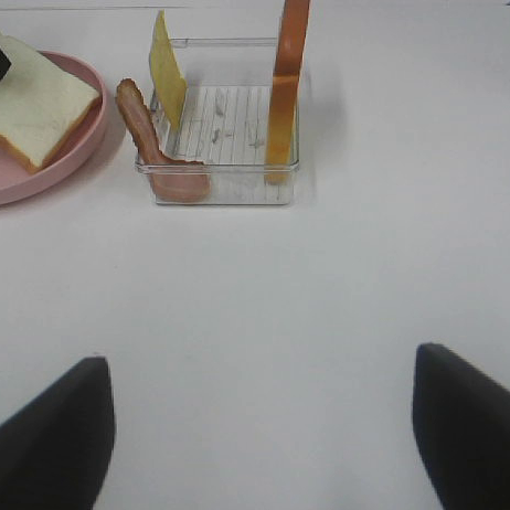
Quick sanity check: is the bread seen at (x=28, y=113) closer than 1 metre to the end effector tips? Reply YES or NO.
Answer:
YES.
